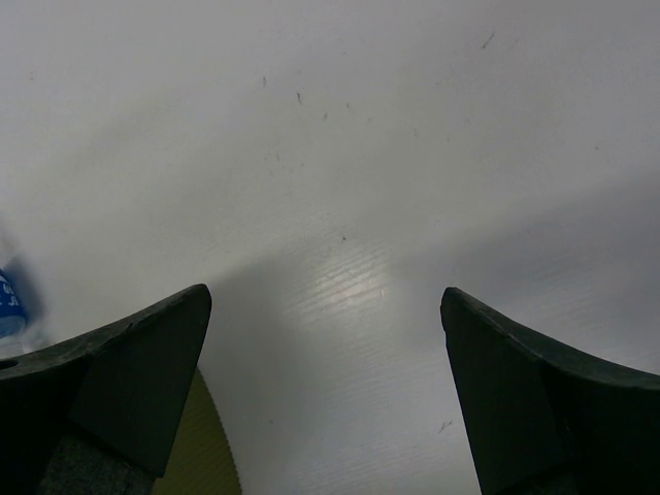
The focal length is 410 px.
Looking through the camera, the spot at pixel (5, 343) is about 40.7 cm away.
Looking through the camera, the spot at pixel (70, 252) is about 39.3 cm away.
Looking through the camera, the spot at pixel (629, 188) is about 25.8 cm away.
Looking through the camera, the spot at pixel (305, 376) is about 32.0 cm away.
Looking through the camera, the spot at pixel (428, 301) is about 29.4 cm away.
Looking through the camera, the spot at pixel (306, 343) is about 32.0 cm away.
